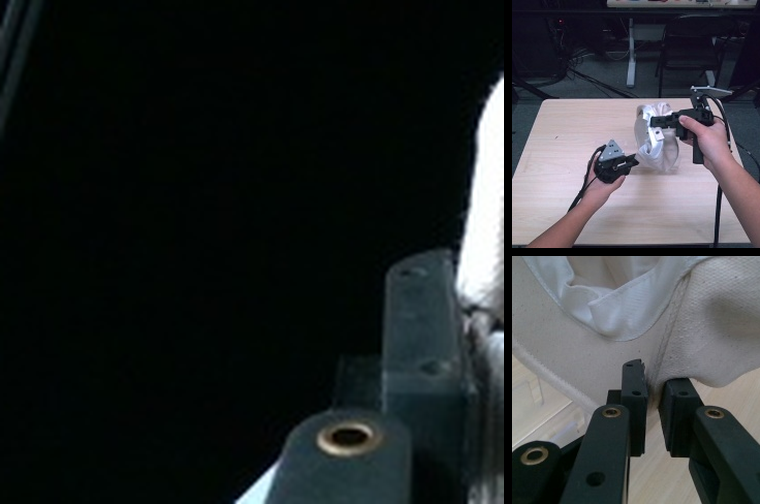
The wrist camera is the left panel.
**How far is the surface at [473, 94] from where the picture was taken?**
1.096 metres

**How far into the scene is the surface at [173, 388], counting from the camera?**
1.180 metres

**How far is the surface at [194, 416] from where the picture was taken?**
1.194 metres

**Could you estimate how far the surface at [23, 55] is from the camera?**
1.057 metres

**Where along the depth axis is the surface at [76, 412], counting from the camera?**
1.179 metres

